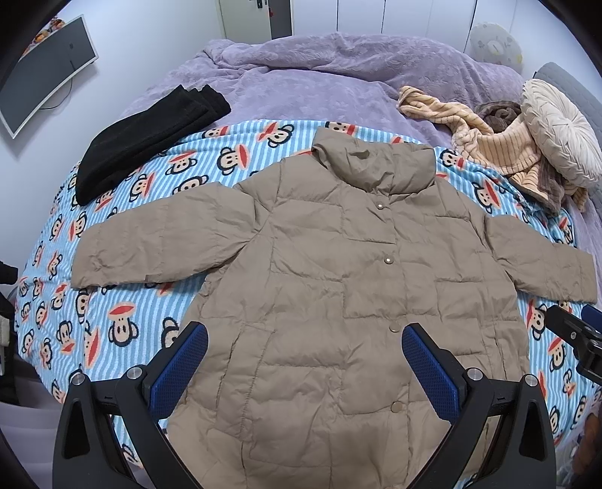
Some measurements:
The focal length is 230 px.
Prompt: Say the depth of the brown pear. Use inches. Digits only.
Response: not in frame

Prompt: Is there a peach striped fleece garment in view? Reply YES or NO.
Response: YES

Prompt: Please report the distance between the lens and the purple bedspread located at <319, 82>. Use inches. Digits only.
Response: 23.1

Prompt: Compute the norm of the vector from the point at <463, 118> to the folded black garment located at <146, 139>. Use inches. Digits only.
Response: 32.5

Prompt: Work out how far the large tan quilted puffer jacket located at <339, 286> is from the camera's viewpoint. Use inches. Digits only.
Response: 12.0

